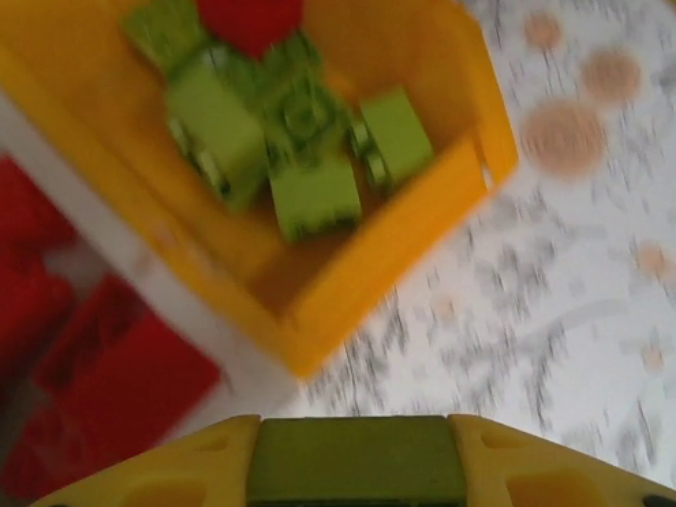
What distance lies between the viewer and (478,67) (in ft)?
0.567

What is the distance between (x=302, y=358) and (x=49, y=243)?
0.118 meters

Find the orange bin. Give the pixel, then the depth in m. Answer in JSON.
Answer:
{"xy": [374, 289], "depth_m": 0.189}

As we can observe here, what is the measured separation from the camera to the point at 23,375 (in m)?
0.214

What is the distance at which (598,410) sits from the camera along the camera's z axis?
0.214 metres

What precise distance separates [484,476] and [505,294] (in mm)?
164

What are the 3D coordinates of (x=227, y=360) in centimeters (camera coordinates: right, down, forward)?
(-3.4, 3.3, 16.3)

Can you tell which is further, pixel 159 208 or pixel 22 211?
pixel 22 211

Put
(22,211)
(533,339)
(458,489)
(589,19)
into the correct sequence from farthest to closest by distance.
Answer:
(589,19)
(533,339)
(22,211)
(458,489)

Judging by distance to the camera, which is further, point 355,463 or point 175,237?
point 175,237

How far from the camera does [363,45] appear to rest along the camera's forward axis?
21.1 cm

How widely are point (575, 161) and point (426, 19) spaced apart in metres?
0.109

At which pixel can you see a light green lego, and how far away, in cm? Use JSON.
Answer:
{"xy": [354, 483], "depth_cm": 7.2}

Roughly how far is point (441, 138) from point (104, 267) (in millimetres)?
151

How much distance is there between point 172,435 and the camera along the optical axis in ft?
0.553

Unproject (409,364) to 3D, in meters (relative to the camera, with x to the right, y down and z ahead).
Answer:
(0.029, 0.046, 0.219)

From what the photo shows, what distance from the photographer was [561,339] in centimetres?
22.1

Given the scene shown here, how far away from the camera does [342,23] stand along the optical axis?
0.211 m

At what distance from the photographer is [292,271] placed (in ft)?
0.734
